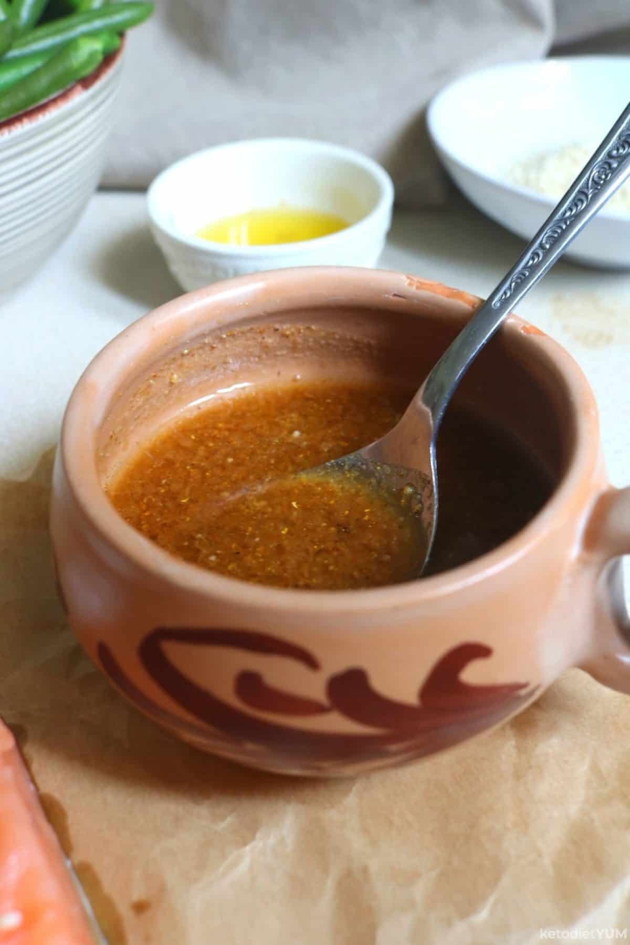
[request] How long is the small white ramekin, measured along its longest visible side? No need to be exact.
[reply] 76 millimetres
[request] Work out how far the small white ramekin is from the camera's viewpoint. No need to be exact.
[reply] 482 millimetres
